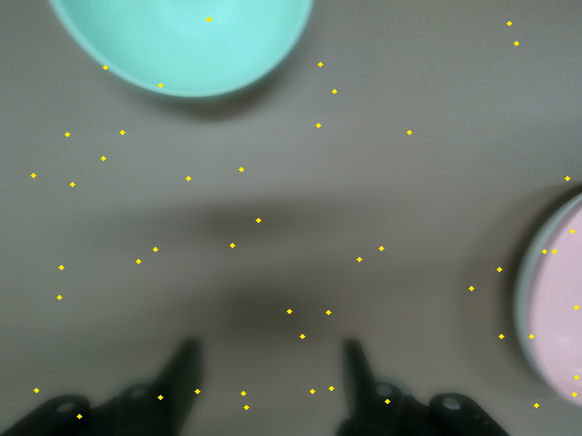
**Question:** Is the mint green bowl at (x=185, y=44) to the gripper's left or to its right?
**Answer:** left

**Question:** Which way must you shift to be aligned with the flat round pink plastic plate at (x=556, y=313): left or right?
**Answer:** right

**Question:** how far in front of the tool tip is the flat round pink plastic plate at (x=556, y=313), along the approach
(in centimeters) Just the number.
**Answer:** 14.0

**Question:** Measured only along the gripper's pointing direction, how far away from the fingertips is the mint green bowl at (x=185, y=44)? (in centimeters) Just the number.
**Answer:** 7.5

